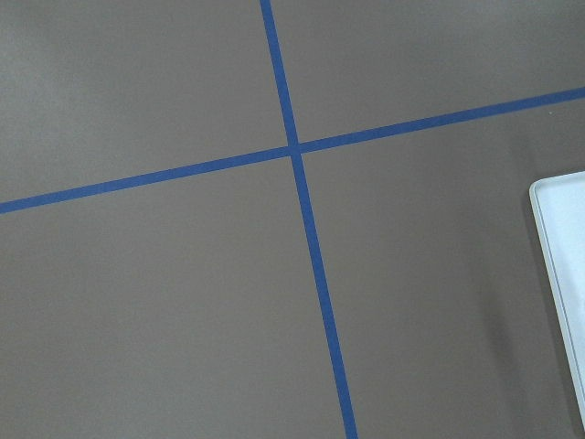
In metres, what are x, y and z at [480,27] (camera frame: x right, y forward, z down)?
(0.182, 0.412, -0.189)

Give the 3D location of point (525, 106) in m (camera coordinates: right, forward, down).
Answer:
(0.220, 0.403, -0.110)

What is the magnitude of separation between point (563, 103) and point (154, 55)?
398mm

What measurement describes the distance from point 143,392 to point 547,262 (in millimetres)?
386

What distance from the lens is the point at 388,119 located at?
40.6 centimetres

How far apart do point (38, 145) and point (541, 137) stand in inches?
19.02

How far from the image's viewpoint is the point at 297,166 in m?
0.405

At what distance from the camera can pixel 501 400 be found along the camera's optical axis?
0.377 meters

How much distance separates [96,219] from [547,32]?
1.542 feet

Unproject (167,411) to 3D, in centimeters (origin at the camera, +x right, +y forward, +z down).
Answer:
(-11.4, 38.6, 17.2)

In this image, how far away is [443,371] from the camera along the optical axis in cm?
38.1

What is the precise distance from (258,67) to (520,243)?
0.298 meters

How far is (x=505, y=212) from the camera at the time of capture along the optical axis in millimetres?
394

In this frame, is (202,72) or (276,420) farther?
(202,72)

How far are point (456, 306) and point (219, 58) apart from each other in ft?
1.070

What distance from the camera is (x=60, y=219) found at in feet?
1.335

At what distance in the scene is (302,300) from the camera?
392mm

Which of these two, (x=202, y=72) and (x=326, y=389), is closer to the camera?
(x=326, y=389)

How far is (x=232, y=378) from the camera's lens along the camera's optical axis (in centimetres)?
38.7

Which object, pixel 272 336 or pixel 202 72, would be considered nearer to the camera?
pixel 272 336

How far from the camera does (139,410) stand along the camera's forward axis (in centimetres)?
38.7
